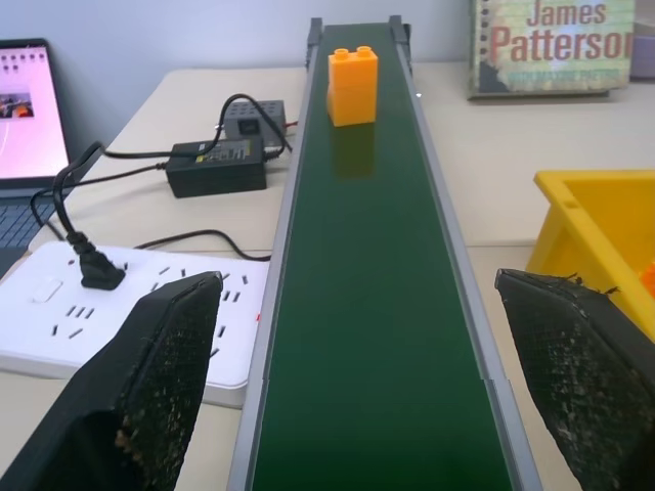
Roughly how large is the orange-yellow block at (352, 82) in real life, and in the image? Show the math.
Actual size ~ 4.9 cm
Opposite edges: (352, 52), (352, 124)
Size in the image = 124 - 52 = 72 px
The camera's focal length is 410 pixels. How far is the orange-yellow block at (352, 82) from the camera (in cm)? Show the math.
Depth = focal length * actual size / size in the image = 410 * 4.9 / 72 = 27.9 cm
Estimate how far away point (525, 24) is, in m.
0.451
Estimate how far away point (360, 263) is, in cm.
19.4
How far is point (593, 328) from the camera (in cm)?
6.7
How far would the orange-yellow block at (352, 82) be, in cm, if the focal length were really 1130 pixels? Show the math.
Depth = focal length * actual size / size in the image = 1130 * 4.9 / 72 = 76.9 cm
